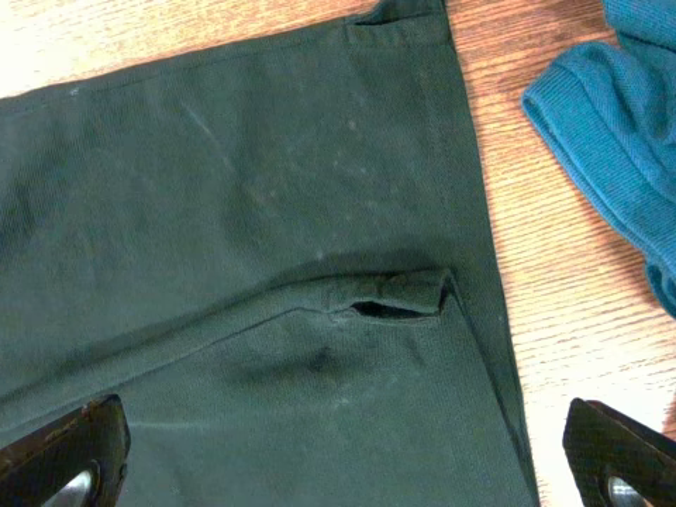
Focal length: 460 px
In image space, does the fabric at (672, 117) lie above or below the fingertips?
above
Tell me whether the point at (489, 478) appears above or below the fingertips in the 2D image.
below
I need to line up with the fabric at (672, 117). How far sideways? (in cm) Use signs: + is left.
-12.3
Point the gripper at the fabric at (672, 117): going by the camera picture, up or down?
up
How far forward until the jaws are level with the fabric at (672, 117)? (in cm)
11.2
